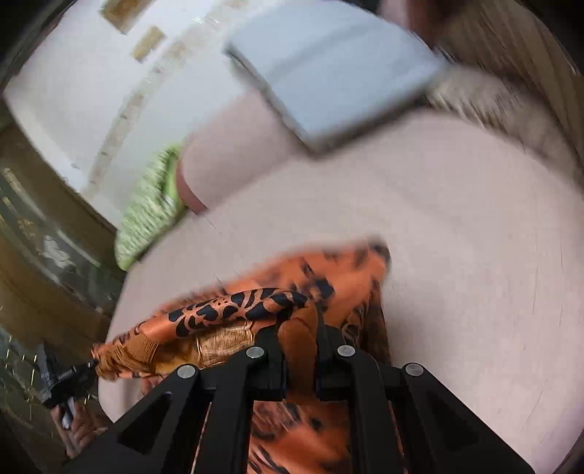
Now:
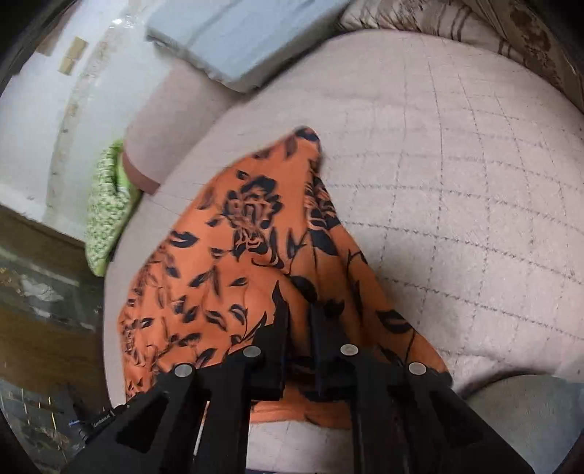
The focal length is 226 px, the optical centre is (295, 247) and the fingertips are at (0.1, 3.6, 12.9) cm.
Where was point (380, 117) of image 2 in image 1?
[454, 251]
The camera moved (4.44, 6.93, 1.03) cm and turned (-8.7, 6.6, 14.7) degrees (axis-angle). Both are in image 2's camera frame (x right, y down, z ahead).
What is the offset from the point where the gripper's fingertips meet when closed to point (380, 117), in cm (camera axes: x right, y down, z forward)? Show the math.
In image 1: (454, 251)
Lens distortion: too large to triangulate
Estimated depth ≈ 19.0 cm
Right of the camera ≈ 8.6 cm
Down from the camera ≈ -13.2 cm
From the fingertips = (right, down, depth) - fingertips = (8.6, -13.2, 19.0) - (0.1, 3.6, 12.9) = (8.5, -16.8, 6.1) cm
Between the fingers? no
